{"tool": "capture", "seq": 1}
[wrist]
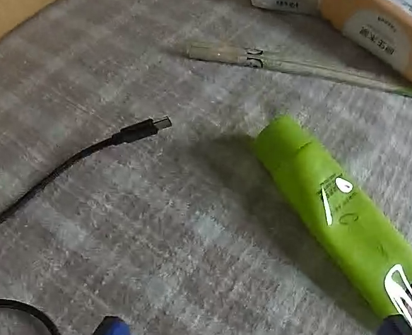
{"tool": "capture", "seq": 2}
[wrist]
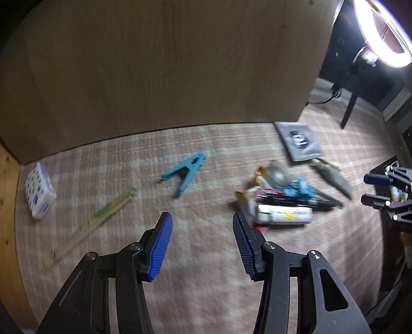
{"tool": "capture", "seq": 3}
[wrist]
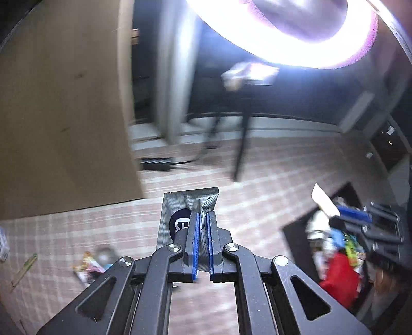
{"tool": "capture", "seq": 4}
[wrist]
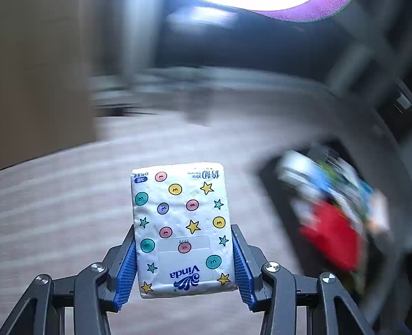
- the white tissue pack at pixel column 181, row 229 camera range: 10 cm
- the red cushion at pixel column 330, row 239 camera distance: 23 cm
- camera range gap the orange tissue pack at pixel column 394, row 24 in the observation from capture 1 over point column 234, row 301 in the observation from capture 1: 9 cm
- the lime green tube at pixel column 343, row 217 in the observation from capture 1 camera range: 17 cm
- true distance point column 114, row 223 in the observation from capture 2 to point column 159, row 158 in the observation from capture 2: 11 cm
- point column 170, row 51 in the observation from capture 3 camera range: 18 cm
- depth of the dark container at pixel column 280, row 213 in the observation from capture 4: 31 cm
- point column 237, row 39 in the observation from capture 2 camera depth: 12 cm
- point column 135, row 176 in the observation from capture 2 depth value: 20 cm
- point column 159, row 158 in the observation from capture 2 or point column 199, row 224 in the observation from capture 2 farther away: point column 159, row 158 in the observation from capture 2
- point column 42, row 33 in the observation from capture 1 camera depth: 25 cm
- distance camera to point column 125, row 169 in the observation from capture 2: 20 cm
